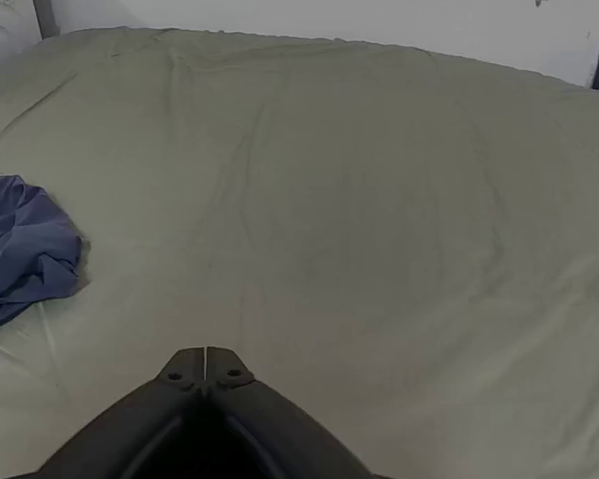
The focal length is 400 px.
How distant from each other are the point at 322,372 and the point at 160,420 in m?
0.22

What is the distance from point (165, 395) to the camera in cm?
8.5

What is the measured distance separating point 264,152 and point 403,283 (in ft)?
0.80

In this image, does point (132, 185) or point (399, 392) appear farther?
point (132, 185)

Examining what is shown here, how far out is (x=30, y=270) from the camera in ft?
1.00

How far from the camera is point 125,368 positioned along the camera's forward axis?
0.27 metres

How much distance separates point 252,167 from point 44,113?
418 millimetres

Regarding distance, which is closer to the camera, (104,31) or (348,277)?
(348,277)

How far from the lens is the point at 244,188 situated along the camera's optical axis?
429 millimetres

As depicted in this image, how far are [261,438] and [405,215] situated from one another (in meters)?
0.36

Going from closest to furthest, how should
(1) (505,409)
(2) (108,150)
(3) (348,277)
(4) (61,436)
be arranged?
(4) (61,436)
(1) (505,409)
(3) (348,277)
(2) (108,150)

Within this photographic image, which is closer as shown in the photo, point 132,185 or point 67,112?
point 132,185

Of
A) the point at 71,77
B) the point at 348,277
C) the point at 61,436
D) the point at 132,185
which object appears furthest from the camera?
the point at 71,77

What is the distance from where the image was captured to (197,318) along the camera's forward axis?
0.31m

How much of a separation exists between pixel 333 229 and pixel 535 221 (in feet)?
0.80

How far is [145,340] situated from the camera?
28.8 cm

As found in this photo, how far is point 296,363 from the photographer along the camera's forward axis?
28.7 centimetres

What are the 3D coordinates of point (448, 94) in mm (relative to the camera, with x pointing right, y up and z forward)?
(283, 251, 669)

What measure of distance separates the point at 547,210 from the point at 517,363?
0.23 meters

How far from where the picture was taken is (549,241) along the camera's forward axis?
39.2 cm

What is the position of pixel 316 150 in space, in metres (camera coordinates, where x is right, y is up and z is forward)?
(0.023, 0.111, 0.494)

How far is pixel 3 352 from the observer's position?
10.17 inches

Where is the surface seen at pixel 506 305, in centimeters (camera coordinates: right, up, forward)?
(18.9, -6.3, 33.2)
